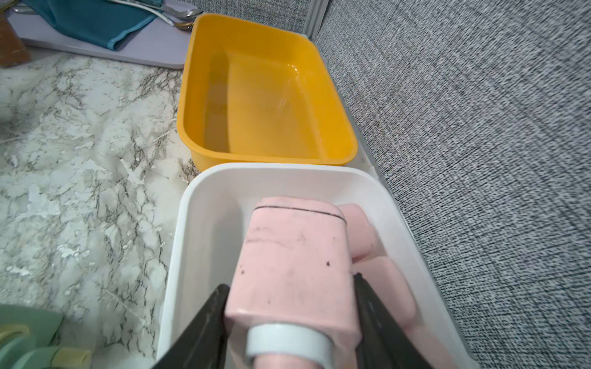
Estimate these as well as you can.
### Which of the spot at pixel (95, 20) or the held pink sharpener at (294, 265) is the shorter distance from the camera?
The held pink sharpener at (294, 265) is the nearer one.

